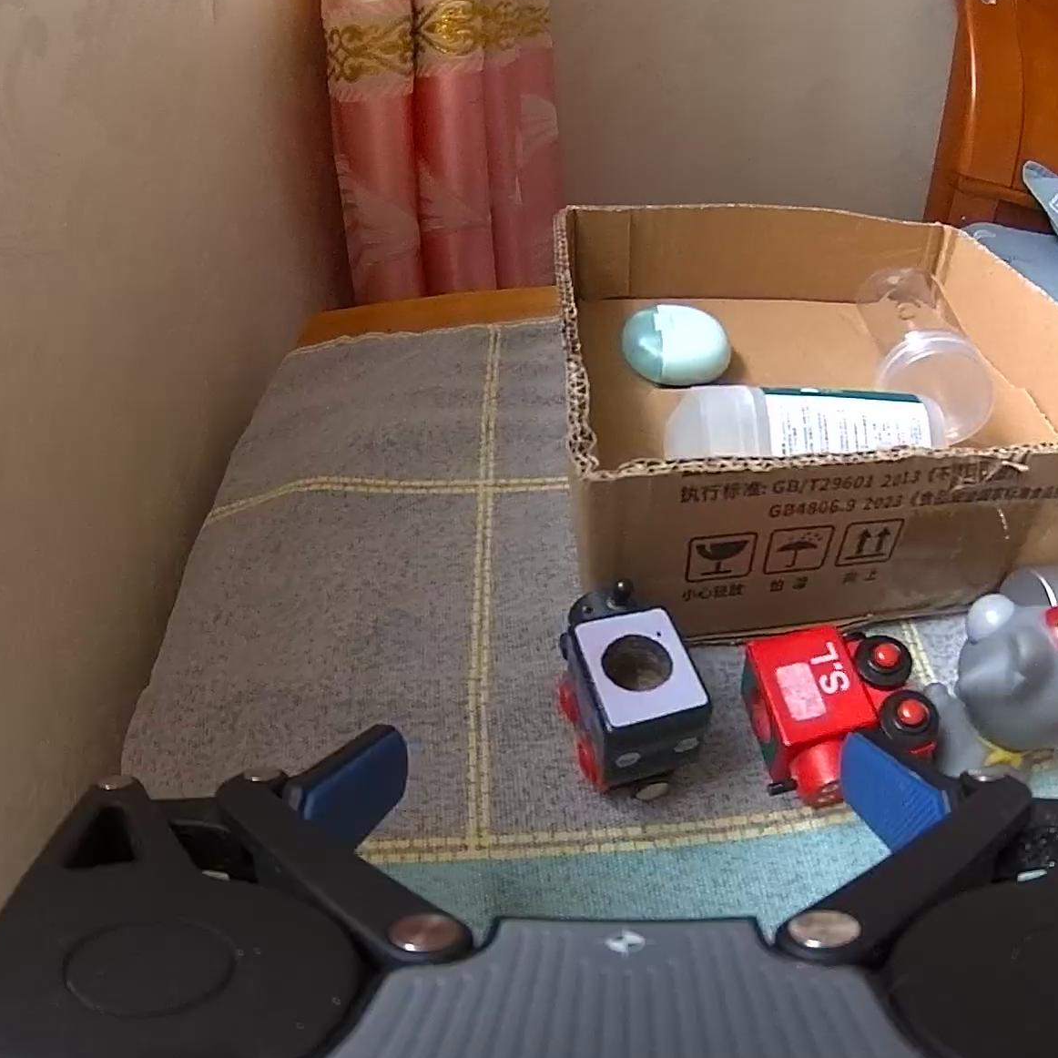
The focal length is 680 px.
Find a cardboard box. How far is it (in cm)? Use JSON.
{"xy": [905, 525], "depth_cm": 19.8}
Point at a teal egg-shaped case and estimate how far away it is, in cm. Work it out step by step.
Pixel: (676, 345)
Endpoints: (621, 345), (731, 345)
Size in the image = 731 - 621 = 110 px
Physical size ~ 5.2 cm
Distance = focal length * physical size / size in the image = 680 * 5.2 / 110 = 32.1 cm
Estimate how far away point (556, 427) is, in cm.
31.1
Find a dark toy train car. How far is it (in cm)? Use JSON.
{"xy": [636, 688], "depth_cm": 16.9}
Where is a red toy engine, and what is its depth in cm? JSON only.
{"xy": [824, 703], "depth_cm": 18.4}
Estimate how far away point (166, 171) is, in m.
0.239
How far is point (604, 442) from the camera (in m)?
0.276
